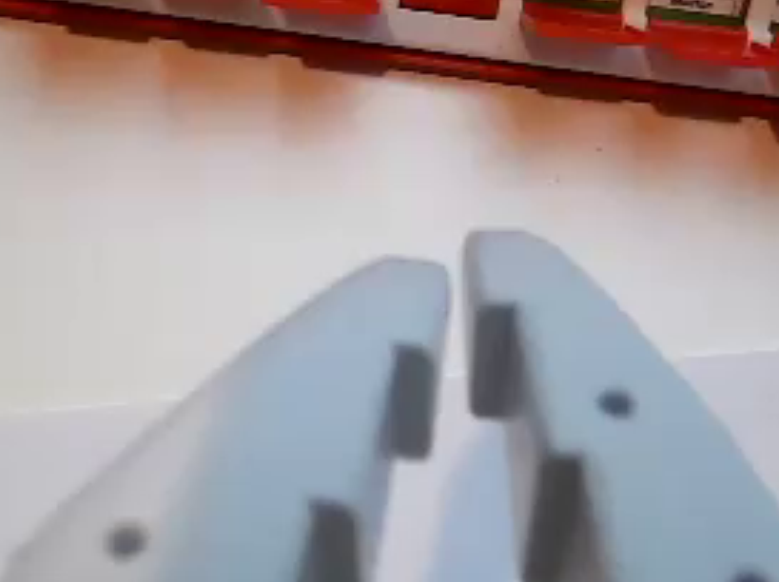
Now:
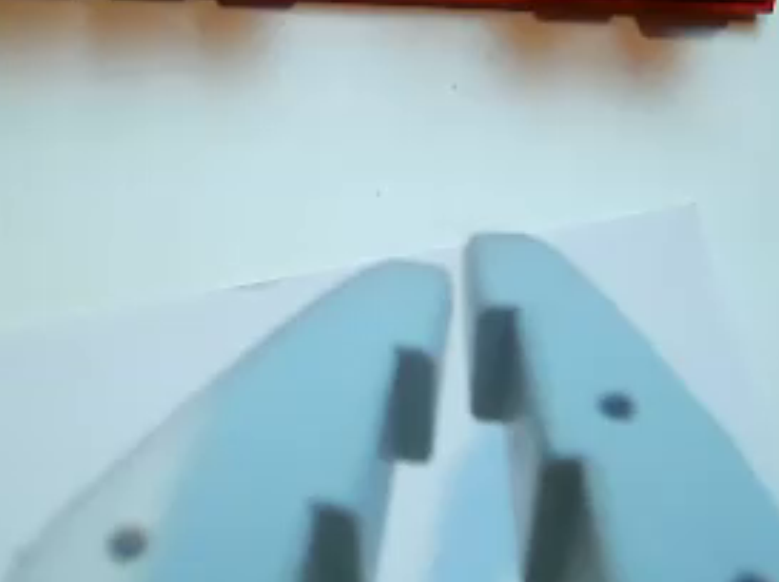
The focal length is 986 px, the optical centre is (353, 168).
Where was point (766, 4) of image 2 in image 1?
out of view
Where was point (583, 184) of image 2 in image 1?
[696, 310]
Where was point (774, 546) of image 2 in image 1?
on the gripper
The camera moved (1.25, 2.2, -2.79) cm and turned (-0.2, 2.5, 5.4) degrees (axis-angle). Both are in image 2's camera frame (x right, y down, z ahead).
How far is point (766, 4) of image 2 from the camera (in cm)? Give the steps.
Same point in image 1: out of view, so can't triangulate
Estimated depth ≈ 28.9 cm
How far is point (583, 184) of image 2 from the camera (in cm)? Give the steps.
Same point in image 1: (696, 310)
Lens distortion: small
With the camera's turn undone = (696, 310) rotated by (0.2, -2.5, -5.4) degrees = (660, 274)
Parallax in y = 274 − 184 = 90 px
Pixels from centre = 274 − 168 = 106 px
Depth = (focal length × move down − pixels from centre × move ahead) ÷ parallax = (986 × 2.2 − 106 × (-2.79)) ÷ 90 = (2169.2 − (-295.74)) ÷ 90 = 2464.94 ÷ 90 = 27.4 cm
